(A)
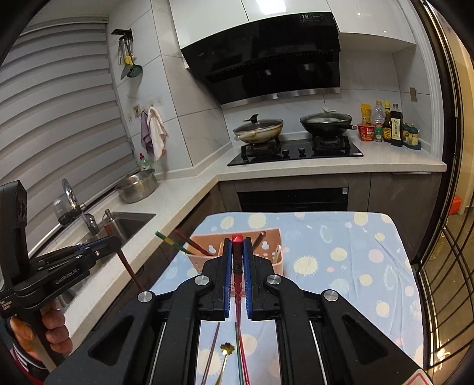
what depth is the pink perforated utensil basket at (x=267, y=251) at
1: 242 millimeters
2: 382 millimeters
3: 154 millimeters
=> 2
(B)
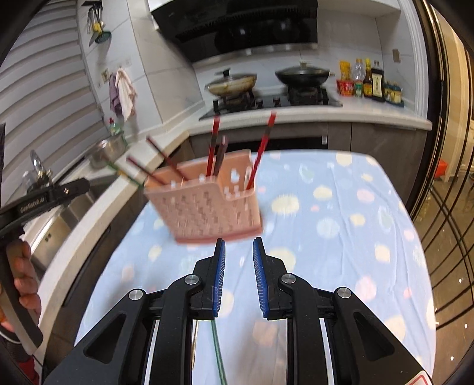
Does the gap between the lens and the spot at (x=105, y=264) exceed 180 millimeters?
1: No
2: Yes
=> 2
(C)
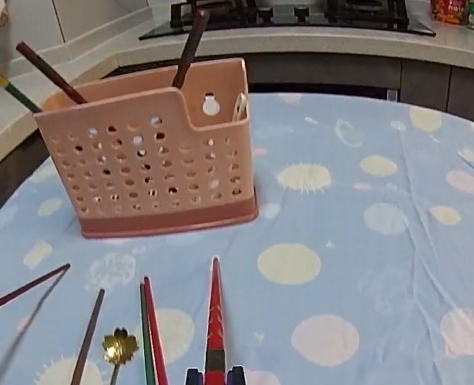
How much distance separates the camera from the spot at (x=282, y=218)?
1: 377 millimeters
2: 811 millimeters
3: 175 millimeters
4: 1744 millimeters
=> 1
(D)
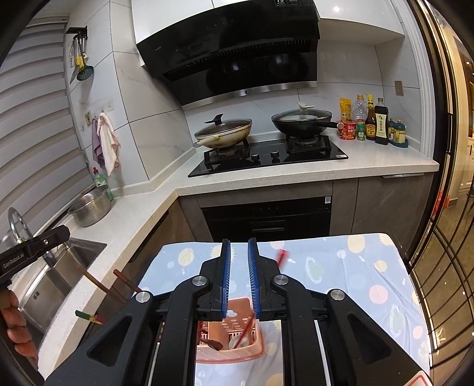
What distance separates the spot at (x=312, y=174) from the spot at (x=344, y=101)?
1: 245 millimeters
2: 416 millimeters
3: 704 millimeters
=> 3
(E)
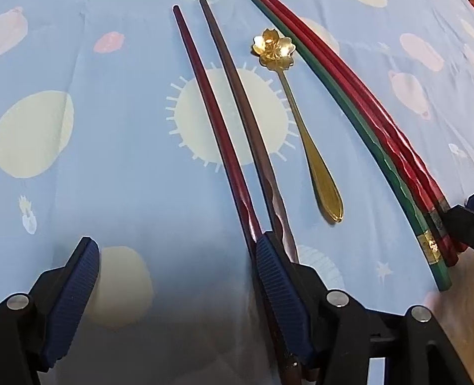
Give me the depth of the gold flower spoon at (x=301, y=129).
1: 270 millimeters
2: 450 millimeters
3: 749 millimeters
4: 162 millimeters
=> 4
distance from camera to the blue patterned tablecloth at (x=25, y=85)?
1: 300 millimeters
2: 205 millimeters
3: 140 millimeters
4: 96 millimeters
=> 3
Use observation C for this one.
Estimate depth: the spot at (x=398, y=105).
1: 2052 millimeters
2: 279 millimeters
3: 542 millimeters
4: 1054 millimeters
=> 3
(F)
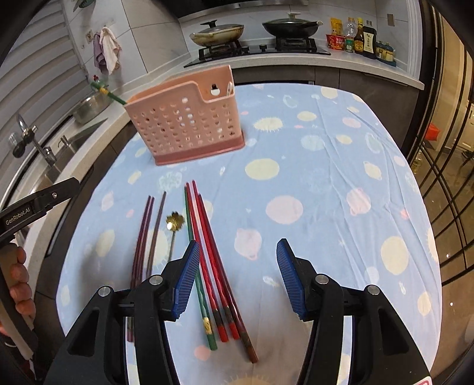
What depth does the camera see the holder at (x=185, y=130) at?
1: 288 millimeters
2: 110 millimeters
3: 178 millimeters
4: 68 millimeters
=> 1
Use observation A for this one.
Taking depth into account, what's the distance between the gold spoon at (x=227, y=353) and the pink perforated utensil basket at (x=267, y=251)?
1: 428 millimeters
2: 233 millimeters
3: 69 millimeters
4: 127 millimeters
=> 2
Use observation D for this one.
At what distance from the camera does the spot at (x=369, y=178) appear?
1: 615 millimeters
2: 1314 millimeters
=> 1
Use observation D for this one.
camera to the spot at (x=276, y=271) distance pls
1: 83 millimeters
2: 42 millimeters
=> 1
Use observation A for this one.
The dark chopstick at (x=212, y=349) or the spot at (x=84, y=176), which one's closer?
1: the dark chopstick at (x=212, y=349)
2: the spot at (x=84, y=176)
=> 1
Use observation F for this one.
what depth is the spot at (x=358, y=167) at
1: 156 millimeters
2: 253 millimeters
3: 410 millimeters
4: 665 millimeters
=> 2
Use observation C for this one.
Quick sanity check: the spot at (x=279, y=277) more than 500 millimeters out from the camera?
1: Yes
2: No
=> 2
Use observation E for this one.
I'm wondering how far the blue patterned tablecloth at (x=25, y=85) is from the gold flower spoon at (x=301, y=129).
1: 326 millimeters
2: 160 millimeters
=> 2
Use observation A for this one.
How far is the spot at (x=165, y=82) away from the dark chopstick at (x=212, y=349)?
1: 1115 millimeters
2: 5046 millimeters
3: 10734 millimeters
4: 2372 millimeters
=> 1
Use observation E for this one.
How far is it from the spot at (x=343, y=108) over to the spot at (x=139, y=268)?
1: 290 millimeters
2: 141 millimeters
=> 2
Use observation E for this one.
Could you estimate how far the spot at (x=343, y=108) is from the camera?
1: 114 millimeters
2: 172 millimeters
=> 2
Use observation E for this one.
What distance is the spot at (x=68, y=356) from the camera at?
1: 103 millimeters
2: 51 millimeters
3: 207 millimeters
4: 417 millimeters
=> 1
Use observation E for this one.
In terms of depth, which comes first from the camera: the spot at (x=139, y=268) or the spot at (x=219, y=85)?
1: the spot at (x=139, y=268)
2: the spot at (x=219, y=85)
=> 1
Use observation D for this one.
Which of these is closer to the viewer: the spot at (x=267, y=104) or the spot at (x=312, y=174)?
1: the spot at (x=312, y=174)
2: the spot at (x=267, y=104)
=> 1
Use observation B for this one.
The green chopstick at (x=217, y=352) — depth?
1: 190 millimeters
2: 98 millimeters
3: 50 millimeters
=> 1
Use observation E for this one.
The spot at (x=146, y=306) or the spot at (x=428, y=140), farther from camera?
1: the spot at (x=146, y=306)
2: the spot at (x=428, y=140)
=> 2
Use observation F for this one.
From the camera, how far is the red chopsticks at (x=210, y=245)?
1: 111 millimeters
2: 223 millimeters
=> 2
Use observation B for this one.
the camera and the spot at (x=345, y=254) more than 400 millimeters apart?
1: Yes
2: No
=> 2
